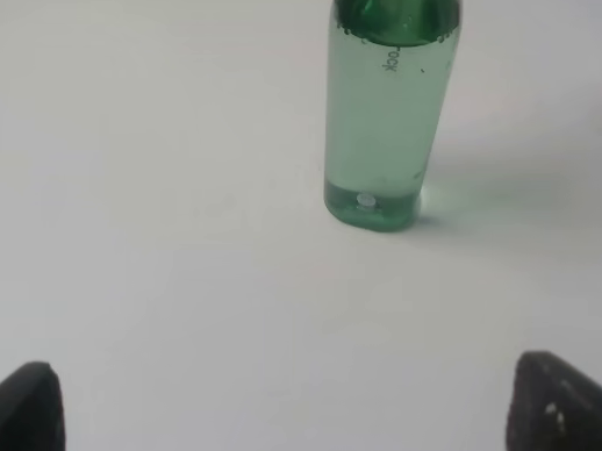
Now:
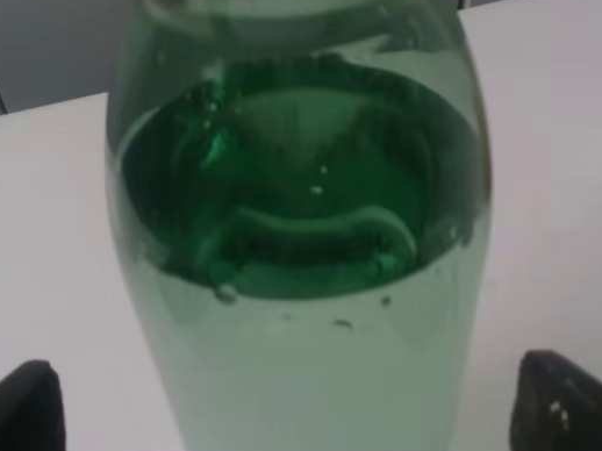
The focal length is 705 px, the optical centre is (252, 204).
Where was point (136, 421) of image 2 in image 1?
[291, 141]
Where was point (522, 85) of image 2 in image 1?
[568, 15]
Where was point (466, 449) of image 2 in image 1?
[450, 185]
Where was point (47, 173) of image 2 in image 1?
[256, 9]
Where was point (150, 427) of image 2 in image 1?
[298, 144]
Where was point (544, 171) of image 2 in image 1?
[555, 69]
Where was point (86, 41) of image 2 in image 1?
out of view
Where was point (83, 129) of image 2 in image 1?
out of view
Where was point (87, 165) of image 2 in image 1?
[280, 9]
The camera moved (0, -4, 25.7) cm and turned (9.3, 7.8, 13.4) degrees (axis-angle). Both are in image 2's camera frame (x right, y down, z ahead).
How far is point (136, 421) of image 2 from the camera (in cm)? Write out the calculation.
In image 1: (291, 141)
Lens distortion: small
Without the rotation = (291, 141) rotated by (-9.3, -7.8, -13.4) degrees = (193, 259)
Parallax in y = 259 - 421 = -162 px
Pixels from centre = 259 - 204 = 55 px
Depth = (focal length · move down - pixels from centre · move ahead) / parallax = (705 · (-4) - 55 · 25.7) / (-162) = (-2820 - 1413.5) / (-162) = -4233.5 / (-162) = 26.1 cm
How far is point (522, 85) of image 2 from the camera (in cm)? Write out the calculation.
In image 1: (568, 15)
Lens distortion: small
Without the rotation = (568, 15) rotated by (-9.3, -7.8, -13.4) degrees = (416, 87)
Parallax in x = 416 - 522 = -106 px
Pixels from centre = 416 - 252 = 164 px
Depth = (focal length · move right - pixels from centre · move ahead) / parallax = (705 · 0 - 164 · 25.7) / (-106) = (0 - 4214.8) / (-106) = -4214.8 / (-106) = 39.8 cm
